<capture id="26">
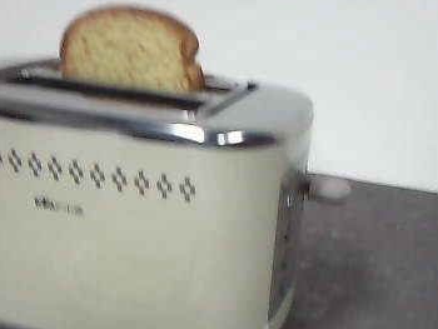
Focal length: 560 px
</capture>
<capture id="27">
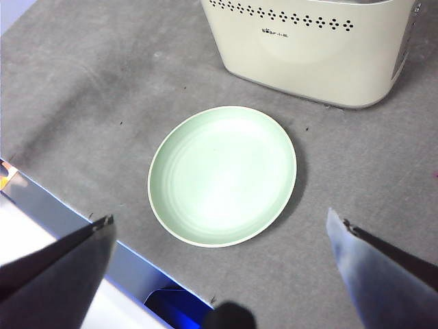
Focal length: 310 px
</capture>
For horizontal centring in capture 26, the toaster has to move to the right.
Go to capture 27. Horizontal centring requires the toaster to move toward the left.
